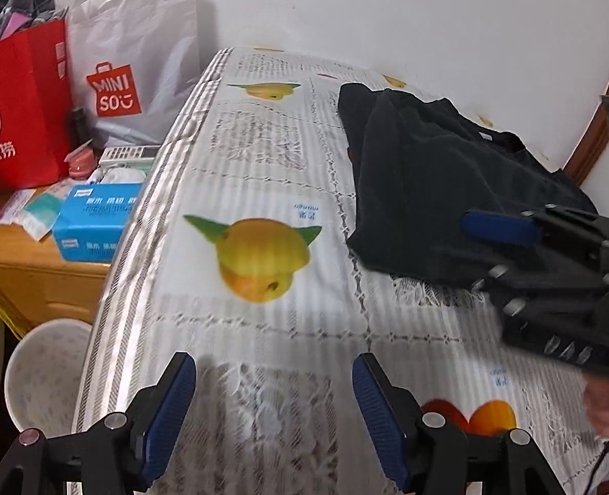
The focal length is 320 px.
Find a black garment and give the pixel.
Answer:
(432, 178)

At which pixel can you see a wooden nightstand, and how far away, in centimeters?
(38, 270), 29.7 centimeters

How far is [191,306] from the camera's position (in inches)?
5.43

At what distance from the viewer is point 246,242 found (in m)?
0.17

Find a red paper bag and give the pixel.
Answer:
(7, 111)

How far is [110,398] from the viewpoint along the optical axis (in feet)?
0.33

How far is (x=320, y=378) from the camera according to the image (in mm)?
131

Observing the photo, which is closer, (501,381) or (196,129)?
(501,381)

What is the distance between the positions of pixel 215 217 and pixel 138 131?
0.38 metres

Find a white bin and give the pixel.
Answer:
[43, 372]

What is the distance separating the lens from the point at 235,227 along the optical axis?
0.18m

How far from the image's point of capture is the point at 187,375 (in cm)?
9.8

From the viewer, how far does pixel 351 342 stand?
14.9 centimetres

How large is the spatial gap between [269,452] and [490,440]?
0.268 ft

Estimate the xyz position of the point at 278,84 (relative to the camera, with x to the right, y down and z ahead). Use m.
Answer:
(-0.028, -0.204, 0.352)

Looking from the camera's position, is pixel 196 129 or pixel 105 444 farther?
pixel 196 129

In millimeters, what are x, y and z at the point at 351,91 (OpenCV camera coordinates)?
(56, -177, 324)

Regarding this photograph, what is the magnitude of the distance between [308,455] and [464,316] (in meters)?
0.13

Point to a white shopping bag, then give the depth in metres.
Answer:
(135, 60), 0.350 metres

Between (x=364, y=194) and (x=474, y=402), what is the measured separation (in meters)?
0.15

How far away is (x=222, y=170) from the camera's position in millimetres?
214

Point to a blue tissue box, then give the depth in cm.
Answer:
(94,224), 28.1 cm

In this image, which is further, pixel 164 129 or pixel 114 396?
pixel 164 129
